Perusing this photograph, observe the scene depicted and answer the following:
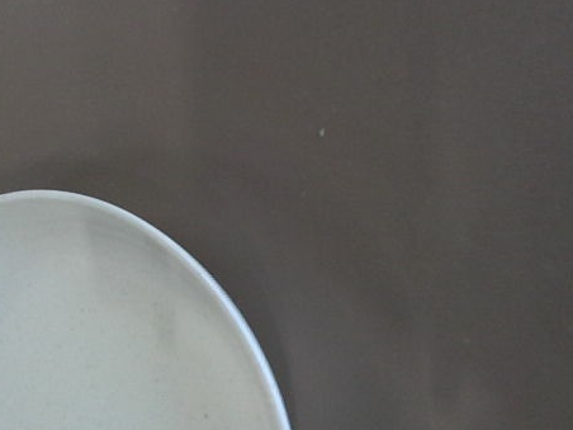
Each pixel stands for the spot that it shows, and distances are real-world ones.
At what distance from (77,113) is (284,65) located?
89 millimetres

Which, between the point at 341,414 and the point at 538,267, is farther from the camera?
the point at 341,414

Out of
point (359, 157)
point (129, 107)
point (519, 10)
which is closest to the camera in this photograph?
point (519, 10)

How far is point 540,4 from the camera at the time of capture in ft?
0.564

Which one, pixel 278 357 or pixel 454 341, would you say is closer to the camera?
pixel 454 341

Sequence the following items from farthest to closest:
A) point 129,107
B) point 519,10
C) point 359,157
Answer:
point 129,107 > point 359,157 > point 519,10

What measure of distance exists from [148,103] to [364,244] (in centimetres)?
9.6

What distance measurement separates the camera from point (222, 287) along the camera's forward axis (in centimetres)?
21.5

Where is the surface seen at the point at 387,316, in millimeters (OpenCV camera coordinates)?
(33, 33, 196)

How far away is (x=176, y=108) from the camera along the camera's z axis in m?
0.215

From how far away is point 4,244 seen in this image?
0.758 feet

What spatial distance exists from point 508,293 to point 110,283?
0.466 feet

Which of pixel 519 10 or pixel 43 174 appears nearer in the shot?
pixel 519 10

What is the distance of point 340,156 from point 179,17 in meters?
0.079

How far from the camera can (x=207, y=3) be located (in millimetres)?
206

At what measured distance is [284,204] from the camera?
204 millimetres

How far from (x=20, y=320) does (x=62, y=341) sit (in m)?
0.022

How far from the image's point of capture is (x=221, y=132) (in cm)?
20.9

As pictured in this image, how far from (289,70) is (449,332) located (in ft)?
0.329

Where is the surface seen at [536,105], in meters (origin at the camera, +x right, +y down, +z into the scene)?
(0.073, -0.032, 0.175)

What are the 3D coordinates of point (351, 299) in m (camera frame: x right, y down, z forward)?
(0.022, 0.028, 0.200)

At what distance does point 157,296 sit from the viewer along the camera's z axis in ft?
0.717

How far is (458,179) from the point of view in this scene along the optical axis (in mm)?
185
